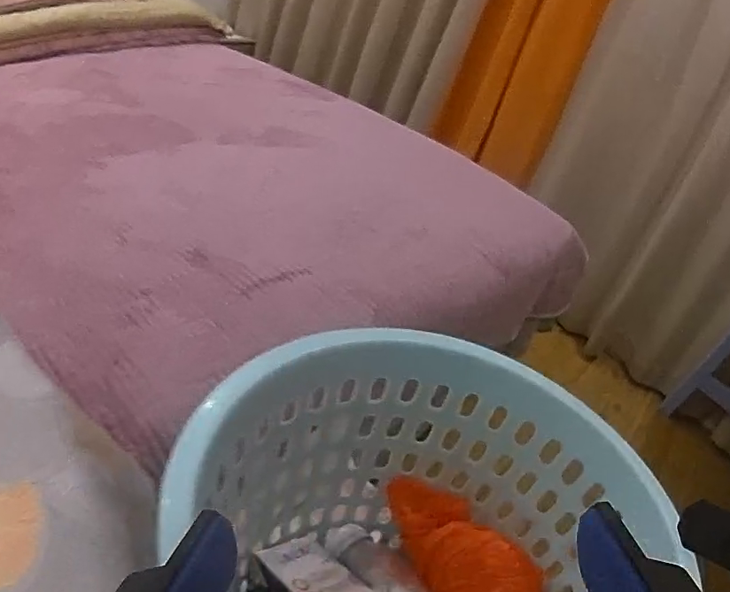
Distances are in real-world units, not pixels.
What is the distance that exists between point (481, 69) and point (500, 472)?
1700 millimetres

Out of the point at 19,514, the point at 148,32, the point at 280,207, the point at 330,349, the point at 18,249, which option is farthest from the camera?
the point at 148,32

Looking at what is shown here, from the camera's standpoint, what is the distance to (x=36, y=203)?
2.133 ft

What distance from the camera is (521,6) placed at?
157.3 centimetres

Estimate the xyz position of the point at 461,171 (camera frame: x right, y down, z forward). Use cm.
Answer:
(20.7, -28.0, 117.9)

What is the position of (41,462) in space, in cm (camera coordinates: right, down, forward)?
(-12.5, 5.8, 17.5)

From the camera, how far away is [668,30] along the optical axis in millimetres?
1338

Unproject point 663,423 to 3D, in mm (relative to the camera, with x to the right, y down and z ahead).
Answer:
(968, 392, 1553)

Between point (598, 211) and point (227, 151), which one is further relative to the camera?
point (598, 211)

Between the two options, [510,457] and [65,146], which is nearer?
[510,457]

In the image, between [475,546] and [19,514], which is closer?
[19,514]

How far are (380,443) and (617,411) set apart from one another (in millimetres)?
1436

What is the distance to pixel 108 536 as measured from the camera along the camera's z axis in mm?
165

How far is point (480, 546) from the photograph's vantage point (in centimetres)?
31.4

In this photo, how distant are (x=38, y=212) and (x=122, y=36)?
110.6 cm

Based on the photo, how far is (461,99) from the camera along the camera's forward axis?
1844mm

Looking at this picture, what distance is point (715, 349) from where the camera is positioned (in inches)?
57.33

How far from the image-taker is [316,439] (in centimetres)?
32.9

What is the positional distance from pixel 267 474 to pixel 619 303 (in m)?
1.61

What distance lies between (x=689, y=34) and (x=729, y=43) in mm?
128

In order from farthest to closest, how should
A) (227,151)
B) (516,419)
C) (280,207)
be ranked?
(227,151)
(280,207)
(516,419)

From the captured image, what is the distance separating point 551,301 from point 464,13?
3.633 ft

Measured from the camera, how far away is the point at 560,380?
1571mm
